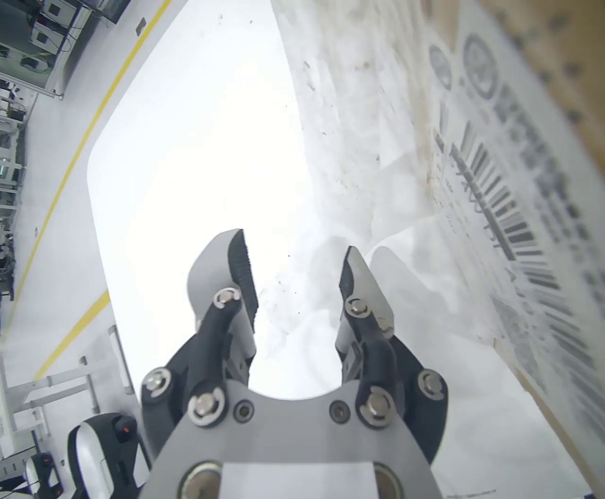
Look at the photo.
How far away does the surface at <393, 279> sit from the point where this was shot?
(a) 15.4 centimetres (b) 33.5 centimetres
(a) 15.4 centimetres

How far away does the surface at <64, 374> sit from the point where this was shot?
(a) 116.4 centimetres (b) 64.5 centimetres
(a) 116.4 centimetres

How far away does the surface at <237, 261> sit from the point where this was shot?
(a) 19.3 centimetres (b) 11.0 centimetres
(b) 11.0 centimetres

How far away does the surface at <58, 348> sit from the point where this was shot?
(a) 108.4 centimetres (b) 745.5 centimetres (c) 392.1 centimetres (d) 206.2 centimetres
(d) 206.2 centimetres

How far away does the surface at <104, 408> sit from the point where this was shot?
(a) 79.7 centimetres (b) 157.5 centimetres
(b) 157.5 centimetres

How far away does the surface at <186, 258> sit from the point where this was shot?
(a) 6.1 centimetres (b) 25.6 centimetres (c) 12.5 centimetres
(b) 25.6 centimetres

